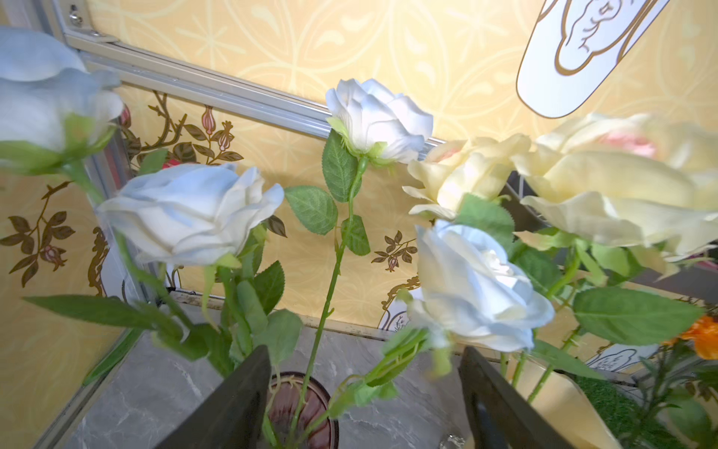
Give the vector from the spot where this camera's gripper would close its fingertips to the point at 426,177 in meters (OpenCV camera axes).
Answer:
(0.046, -0.077, 0.081)

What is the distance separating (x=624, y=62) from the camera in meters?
0.286

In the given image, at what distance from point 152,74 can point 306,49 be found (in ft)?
0.567

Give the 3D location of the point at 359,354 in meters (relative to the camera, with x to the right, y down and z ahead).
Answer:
(-0.002, 0.262, 0.513)

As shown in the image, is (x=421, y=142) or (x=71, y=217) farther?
(x=71, y=217)

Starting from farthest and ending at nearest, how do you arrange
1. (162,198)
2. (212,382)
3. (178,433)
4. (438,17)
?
(212,382)
(438,17)
(162,198)
(178,433)

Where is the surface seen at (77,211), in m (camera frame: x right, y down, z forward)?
(-0.380, -0.007, 0.335)

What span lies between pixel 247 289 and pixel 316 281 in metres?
0.336

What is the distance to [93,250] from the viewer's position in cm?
37.1

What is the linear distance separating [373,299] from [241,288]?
389 millimetres

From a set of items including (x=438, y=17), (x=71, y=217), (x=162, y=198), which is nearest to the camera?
(x=162, y=198)

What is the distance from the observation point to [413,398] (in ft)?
1.559

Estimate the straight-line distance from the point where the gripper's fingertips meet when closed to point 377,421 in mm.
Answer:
438

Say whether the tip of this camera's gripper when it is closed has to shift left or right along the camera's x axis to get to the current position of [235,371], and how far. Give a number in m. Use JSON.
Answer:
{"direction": "left", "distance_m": 0.040}

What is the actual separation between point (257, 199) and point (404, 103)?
120 mm

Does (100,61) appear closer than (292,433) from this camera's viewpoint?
No

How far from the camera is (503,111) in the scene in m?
0.317

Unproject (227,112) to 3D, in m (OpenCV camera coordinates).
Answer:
(-0.171, -0.127, 0.320)

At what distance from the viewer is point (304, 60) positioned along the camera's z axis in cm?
28.8

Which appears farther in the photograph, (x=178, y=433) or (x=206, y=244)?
(x=206, y=244)

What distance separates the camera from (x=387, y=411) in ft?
1.468

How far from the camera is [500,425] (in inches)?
2.48

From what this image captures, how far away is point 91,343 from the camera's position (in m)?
0.402

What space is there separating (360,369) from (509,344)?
0.436 meters

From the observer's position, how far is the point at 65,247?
328 millimetres

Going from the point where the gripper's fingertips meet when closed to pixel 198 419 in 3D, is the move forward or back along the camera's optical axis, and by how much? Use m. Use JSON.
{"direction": "back", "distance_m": 0.031}

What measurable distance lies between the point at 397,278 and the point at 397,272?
15 millimetres
